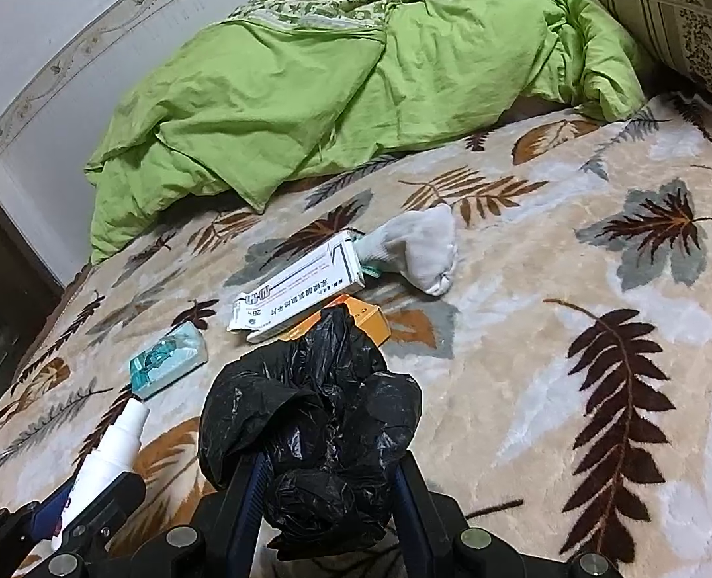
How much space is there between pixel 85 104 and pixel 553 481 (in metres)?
1.18

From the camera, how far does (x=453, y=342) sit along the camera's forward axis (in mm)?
251

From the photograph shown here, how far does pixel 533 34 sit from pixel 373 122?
29.8cm

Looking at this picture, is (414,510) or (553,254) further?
(553,254)

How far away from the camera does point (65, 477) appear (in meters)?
0.26

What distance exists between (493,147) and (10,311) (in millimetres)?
1206

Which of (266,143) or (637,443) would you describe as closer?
(637,443)

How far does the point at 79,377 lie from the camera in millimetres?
401

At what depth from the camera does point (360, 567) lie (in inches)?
5.92

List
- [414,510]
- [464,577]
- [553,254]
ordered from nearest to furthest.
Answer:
[464,577], [414,510], [553,254]

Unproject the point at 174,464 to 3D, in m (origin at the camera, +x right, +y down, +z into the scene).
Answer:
(-0.126, 0.120, 0.243)

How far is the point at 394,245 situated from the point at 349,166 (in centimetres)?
34.2

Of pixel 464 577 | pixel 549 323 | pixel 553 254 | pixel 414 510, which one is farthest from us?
pixel 553 254

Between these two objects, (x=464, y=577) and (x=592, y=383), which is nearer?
(x=464, y=577)

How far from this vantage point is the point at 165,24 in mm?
735

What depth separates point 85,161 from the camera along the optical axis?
89.8 cm

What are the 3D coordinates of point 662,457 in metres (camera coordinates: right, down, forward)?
(0.144, 0.069, 0.135)

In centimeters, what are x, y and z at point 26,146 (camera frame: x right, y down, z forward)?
(-93.1, -46.8, 84.4)

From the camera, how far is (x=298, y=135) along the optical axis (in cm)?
56.2

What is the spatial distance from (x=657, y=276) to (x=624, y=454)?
14.2cm

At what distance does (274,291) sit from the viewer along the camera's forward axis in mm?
340

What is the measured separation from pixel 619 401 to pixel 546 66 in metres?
0.59

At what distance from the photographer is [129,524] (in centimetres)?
20.6
